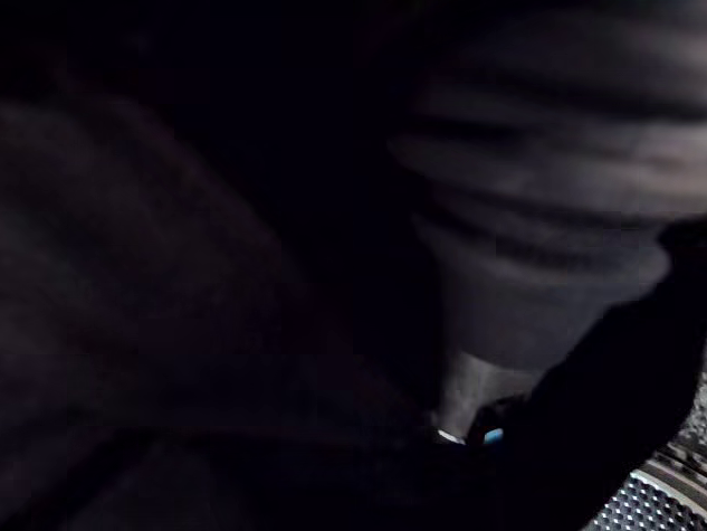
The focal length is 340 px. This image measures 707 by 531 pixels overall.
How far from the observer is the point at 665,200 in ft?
0.271

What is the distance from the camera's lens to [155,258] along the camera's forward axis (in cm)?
8.2

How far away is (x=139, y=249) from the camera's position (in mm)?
82

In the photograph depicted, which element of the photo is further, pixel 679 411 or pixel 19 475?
pixel 679 411

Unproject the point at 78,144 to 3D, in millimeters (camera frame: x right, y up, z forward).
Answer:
(-66, 29, 84)

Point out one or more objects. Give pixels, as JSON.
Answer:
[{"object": "washing machine drum", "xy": [653, 506]}]

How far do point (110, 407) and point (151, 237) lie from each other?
0.038m

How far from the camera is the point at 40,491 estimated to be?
5.5cm

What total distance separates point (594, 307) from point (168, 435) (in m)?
0.094

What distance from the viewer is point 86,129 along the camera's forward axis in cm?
8.5

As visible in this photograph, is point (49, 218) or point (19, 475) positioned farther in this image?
point (49, 218)

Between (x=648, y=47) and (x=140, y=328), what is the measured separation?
122 mm

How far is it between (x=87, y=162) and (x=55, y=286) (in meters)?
0.031

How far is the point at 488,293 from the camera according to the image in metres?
0.076

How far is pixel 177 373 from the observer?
74 mm

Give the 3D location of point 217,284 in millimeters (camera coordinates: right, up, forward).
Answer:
(-34, -5, 84)

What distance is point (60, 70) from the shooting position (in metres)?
0.083
